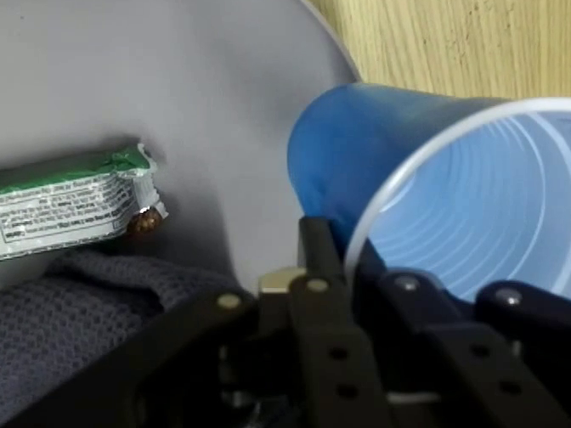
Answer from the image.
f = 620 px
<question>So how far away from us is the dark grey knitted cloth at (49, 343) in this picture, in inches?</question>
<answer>Roughly 10.4 in</answer>
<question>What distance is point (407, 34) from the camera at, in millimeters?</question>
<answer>Roughly 308 mm</answer>
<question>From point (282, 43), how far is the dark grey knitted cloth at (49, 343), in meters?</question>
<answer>Roughly 0.172 m</answer>
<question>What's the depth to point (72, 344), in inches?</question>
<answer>Roughly 10.3 in</answer>
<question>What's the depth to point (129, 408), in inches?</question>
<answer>Roughly 3.6 in</answer>
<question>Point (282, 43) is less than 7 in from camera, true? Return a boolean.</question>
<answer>False</answer>
